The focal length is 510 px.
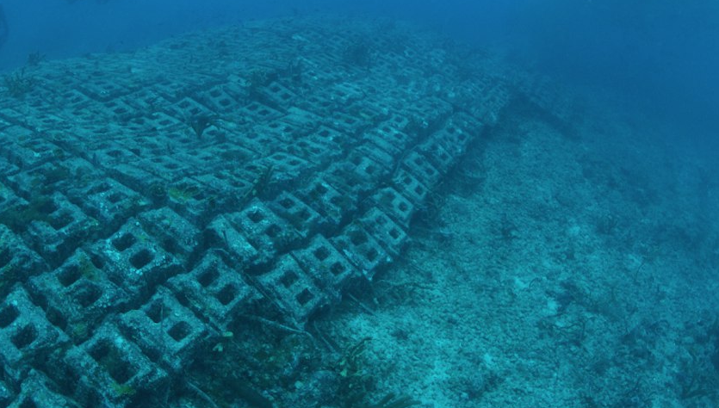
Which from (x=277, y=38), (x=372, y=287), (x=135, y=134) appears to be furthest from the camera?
(x=277, y=38)

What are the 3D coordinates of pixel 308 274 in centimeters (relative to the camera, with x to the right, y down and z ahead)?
(-55, 73, 535)

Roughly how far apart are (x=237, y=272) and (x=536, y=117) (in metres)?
10.6

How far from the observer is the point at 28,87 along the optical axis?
8450 mm

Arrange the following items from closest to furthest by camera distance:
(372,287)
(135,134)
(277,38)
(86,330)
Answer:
1. (86,330)
2. (372,287)
3. (135,134)
4. (277,38)

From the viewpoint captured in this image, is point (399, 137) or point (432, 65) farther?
point (432, 65)

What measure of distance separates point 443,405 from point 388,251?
198 centimetres

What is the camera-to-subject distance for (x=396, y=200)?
715 centimetres

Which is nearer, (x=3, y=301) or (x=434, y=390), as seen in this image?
(x=3, y=301)

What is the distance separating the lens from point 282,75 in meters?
10.1

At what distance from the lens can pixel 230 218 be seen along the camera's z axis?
5419 millimetres

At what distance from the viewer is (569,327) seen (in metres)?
6.61

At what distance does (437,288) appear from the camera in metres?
6.26

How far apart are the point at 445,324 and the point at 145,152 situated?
4311 millimetres

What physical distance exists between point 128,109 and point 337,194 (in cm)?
406

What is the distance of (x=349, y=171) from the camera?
7134 millimetres

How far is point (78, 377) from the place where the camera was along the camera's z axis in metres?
3.73

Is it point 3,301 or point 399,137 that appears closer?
point 3,301

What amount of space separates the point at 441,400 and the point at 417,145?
477 centimetres

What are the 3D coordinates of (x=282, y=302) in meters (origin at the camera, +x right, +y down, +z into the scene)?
(-0.75, 0.95, 4.92)

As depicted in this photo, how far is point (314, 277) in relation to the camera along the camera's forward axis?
5.36m

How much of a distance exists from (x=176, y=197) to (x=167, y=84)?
4.36 metres

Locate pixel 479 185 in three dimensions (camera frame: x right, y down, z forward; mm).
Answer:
(2018, -329, 9016)
